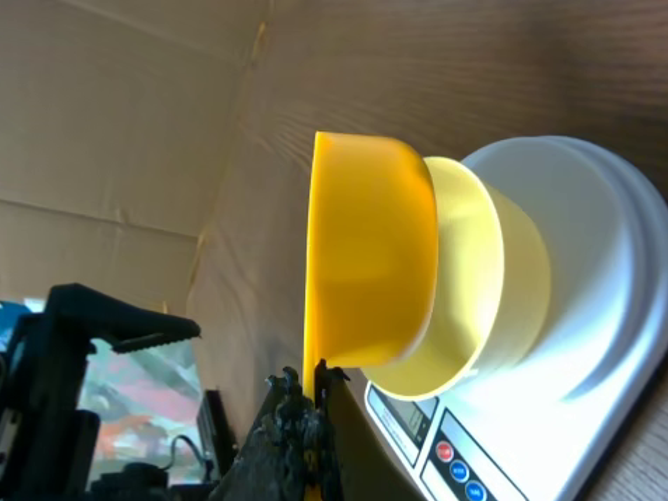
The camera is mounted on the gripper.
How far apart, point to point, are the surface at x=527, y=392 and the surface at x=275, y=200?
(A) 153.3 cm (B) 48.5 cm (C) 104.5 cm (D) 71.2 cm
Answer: B
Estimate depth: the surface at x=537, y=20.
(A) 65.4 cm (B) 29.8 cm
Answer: B
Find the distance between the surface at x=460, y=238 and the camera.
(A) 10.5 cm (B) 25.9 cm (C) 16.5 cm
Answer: B
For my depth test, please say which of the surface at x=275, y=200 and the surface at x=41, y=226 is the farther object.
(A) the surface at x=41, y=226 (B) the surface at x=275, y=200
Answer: A
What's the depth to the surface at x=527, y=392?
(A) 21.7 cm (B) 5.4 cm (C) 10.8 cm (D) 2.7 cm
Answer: A
